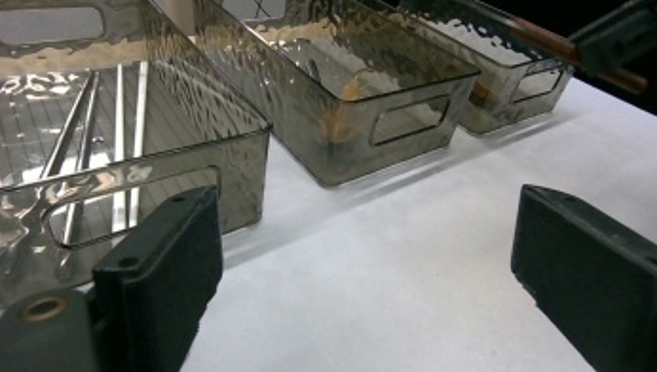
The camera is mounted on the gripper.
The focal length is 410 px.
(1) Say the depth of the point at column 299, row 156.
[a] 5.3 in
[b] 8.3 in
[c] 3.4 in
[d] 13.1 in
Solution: d
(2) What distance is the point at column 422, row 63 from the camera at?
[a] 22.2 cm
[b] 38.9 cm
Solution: b
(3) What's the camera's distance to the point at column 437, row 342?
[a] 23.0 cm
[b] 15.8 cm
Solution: a
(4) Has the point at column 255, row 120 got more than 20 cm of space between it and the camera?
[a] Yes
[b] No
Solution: a
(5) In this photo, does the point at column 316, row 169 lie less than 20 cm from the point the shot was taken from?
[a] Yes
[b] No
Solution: b
